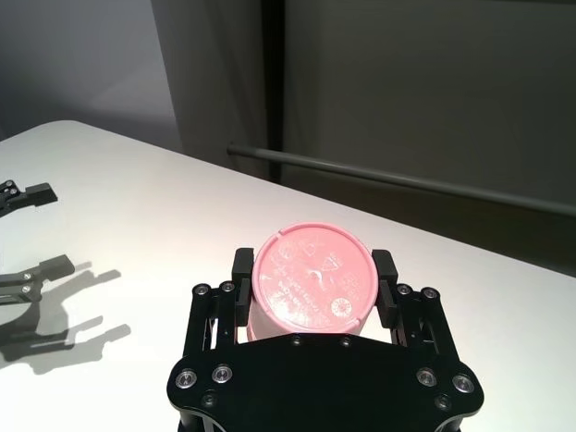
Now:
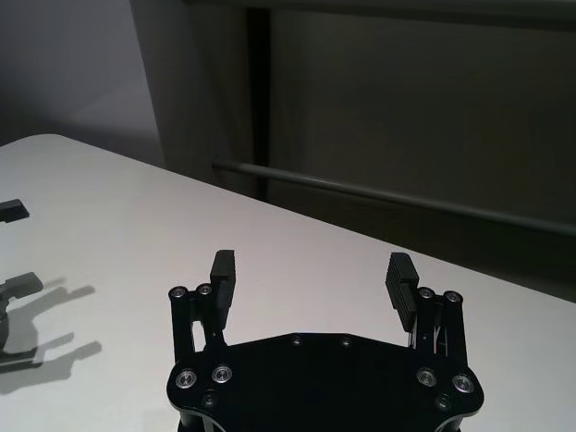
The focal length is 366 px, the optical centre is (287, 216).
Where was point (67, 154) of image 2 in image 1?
[86, 140]
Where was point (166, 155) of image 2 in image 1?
[184, 141]
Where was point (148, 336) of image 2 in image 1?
[174, 319]
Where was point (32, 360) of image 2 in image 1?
[64, 342]
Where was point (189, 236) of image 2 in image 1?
[210, 221]
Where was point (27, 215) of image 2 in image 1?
[55, 199]
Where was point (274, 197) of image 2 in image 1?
[288, 182]
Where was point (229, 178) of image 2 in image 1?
[244, 163]
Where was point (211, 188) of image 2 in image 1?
[230, 173]
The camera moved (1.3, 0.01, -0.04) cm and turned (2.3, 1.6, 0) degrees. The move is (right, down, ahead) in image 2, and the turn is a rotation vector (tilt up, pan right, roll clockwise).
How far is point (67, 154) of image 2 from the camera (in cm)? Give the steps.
Match in image 1: (86, 140)
Lens distortion: small
Without the rotation = (86, 140) rotated by (-2.3, -1.6, 0) degrees = (74, 154)
Shift in x = 74 - 67 = 7 px, too small to triangulate
Depth by eye ≈ 62.2 cm
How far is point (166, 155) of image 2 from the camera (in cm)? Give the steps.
Match in image 1: (184, 141)
Lens distortion: small
Without the rotation = (184, 141) rotated by (-2.3, -1.6, 0) degrees = (174, 156)
Shift in x = 174 - 166 = 8 px, too small to triangulate
Depth by eye ≈ 65.6 cm
